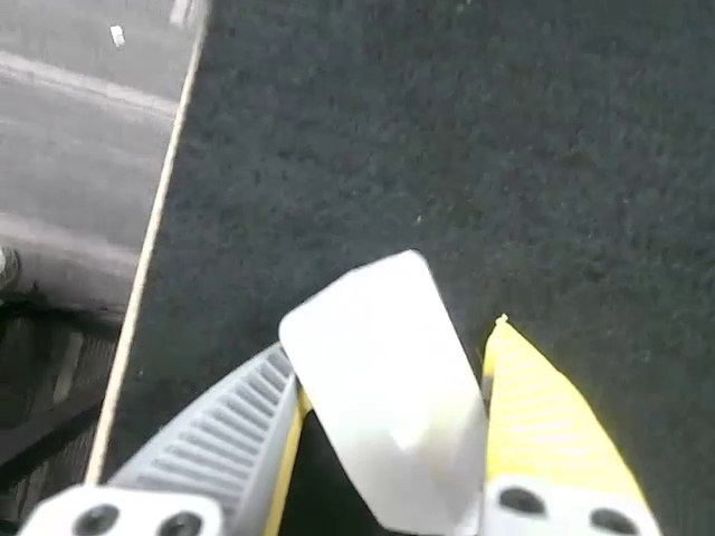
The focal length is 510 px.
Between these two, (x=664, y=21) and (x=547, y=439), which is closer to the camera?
(x=547, y=439)

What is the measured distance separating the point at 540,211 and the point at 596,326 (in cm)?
3.2

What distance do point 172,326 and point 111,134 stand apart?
822 millimetres

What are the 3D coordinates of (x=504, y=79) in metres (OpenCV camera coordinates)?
(0.039, -0.045, 0.124)

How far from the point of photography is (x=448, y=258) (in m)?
0.125

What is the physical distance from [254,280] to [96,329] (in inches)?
32.32

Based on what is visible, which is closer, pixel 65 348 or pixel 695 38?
pixel 695 38

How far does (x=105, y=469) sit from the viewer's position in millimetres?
121

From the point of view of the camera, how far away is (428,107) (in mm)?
123

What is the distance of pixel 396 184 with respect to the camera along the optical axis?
0.123 meters

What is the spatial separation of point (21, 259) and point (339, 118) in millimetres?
877

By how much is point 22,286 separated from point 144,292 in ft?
2.793

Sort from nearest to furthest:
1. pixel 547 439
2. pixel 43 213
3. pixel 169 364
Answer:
pixel 547 439
pixel 169 364
pixel 43 213

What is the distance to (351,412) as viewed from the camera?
10.7cm

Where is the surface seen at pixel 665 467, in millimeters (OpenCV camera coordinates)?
(81, 52, 129)

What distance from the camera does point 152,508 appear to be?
7.2 centimetres

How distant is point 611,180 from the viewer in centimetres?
12.7

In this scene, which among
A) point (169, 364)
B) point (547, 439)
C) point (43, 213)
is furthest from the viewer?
point (43, 213)

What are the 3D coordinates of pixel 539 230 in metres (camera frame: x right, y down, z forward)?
(0.048, -0.008, 0.126)

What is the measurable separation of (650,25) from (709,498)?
119 mm

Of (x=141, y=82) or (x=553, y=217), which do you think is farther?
(x=141, y=82)

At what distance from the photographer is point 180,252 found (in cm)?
12.1

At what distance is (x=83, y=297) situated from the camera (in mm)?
835
